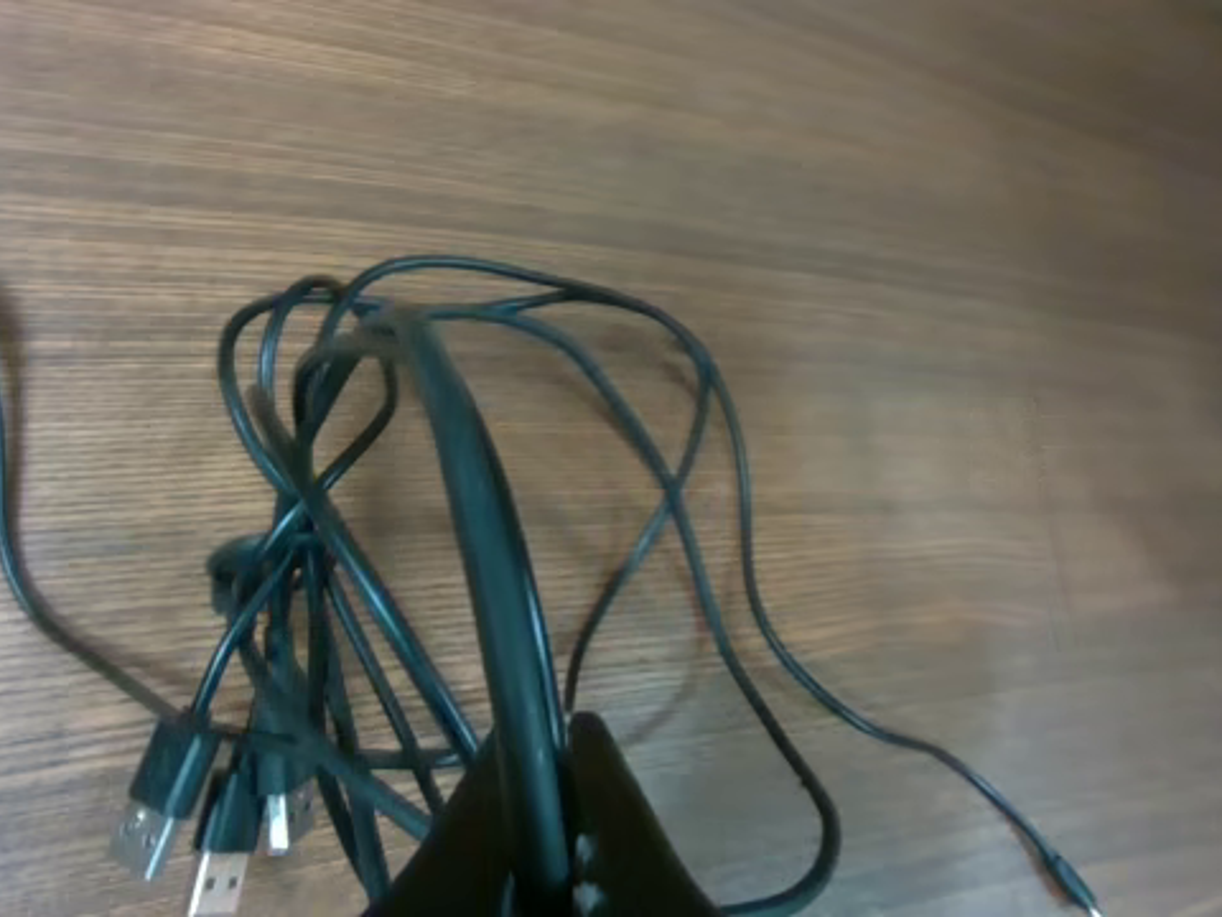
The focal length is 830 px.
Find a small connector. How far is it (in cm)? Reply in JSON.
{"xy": [182, 750], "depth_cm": 19.2}
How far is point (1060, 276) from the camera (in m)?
0.41
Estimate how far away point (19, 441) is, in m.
0.21
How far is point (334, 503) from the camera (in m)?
0.23
